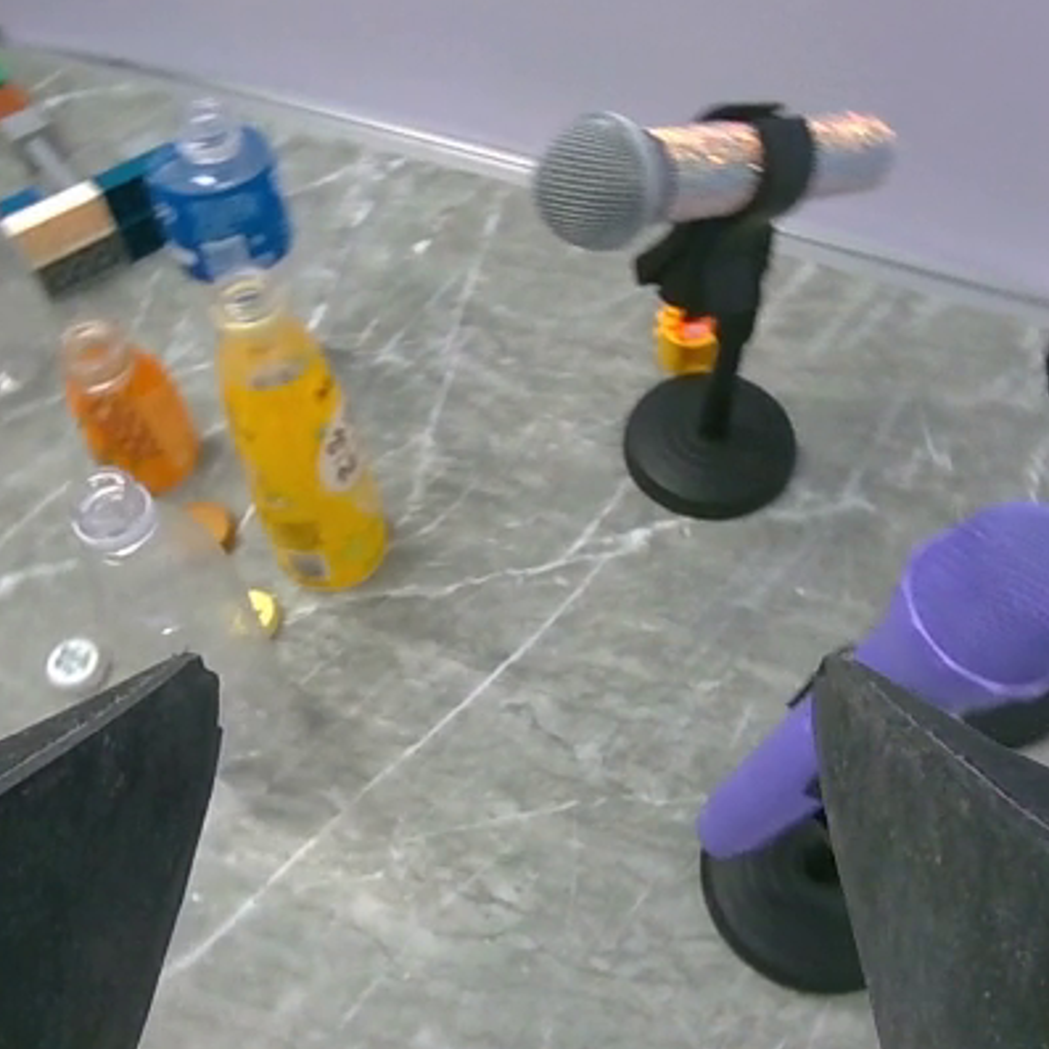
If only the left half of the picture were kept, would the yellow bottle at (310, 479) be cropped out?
no
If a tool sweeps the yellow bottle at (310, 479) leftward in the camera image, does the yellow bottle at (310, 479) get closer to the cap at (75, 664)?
yes
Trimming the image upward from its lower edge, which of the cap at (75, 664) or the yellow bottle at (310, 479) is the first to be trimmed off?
the cap
